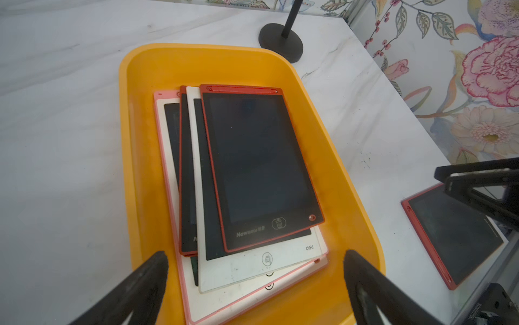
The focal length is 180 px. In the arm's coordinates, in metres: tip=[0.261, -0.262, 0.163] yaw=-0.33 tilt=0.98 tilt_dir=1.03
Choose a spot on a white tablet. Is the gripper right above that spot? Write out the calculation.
White tablet: at (222, 271)
Going straight down, the gripper lands at: (224, 261)
Gap right in the picture: about 0.000 m
Gap up in the picture: about -0.009 m
Picture right, in the arm's axes = (cos(yaw), sin(yaw)) = (cos(-0.33), sin(-0.33)) = (0.946, -0.324)
Picture up, in the arm's axes = (-sin(yaw), cos(yaw)) = (0.324, 0.946)
Move = gap right * picture right + gap up * picture up = 0.000 * (0.946, -0.324) + (-0.009) * (0.324, 0.946) = (-0.003, -0.009) m
Goal = tip + move = (0.261, -0.262) + (-0.003, -0.009) = (0.258, -0.271) m
Distance to move = sqrt((-0.003)^2 + (-0.009)^2) = 0.009 m
Lined up (within 0.02 m)? 0.009 < 0.02, so yes
